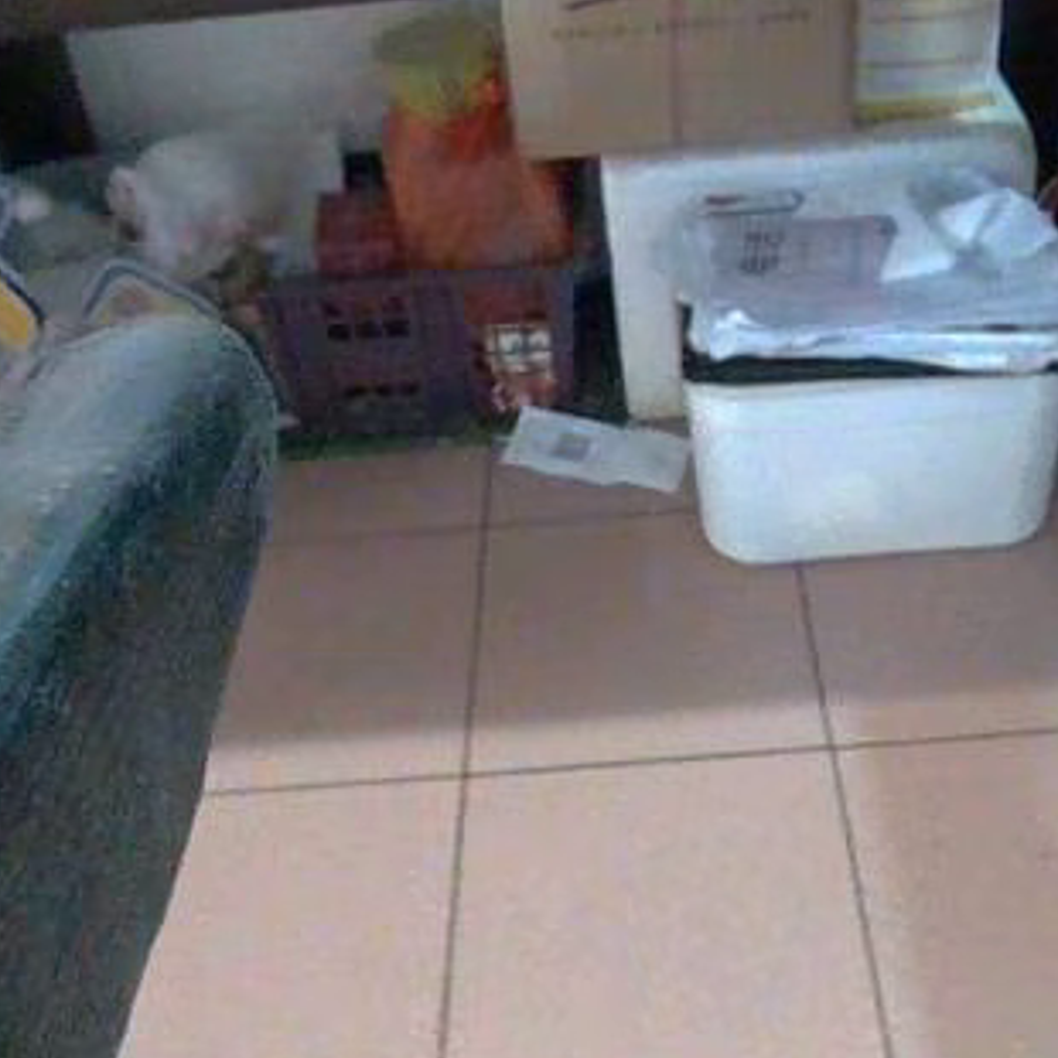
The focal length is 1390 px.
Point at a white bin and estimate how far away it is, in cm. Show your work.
Location: (912, 462)
Endpoints: (699, 471), (1057, 464)
Apparent span = √((1057 - 699)² + (471 - 464)²) = 358 px
Actual span ≈ 28.6 cm
Depth = focal length · actual span / apparent span = 1390 · 28.6 / 358 = 111.0 cm
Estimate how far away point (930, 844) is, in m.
0.95
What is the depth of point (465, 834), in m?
0.99
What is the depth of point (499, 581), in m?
1.19
